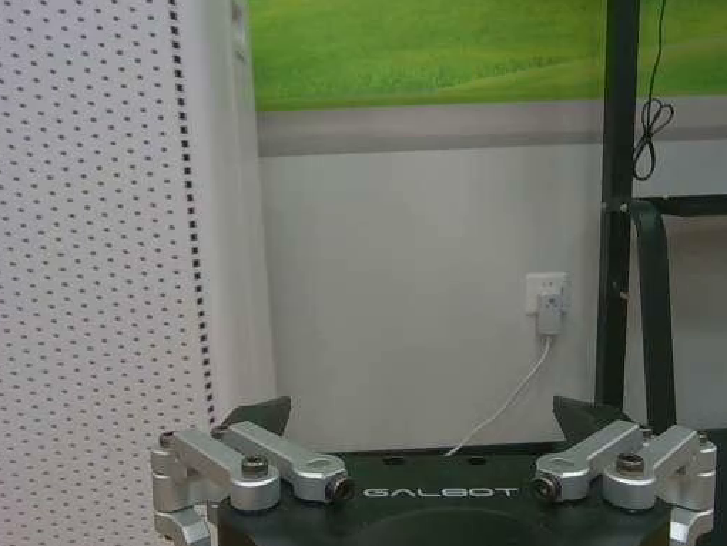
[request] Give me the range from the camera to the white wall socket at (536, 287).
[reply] 113.9 cm.
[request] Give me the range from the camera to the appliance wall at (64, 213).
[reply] 60.2 cm.
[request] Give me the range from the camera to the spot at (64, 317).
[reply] 62.2 cm.
